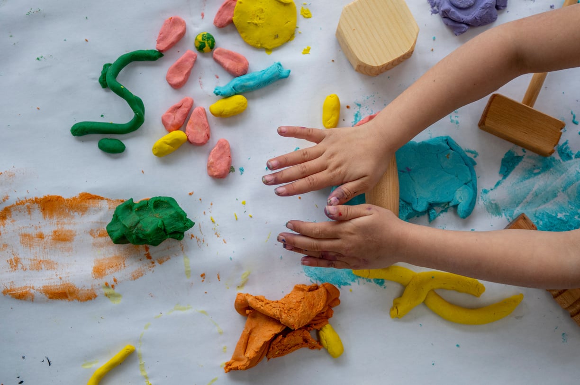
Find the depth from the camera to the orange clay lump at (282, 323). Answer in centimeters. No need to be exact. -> 57 cm from the camera.
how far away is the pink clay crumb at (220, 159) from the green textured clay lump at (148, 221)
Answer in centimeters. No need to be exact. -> Somewhere around 9 cm.
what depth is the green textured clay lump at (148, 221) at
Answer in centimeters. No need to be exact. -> 56 cm.
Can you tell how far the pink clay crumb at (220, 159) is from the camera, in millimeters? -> 591 mm or so.
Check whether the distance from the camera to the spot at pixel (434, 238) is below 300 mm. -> nope
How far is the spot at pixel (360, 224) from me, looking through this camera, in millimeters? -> About 533 mm.
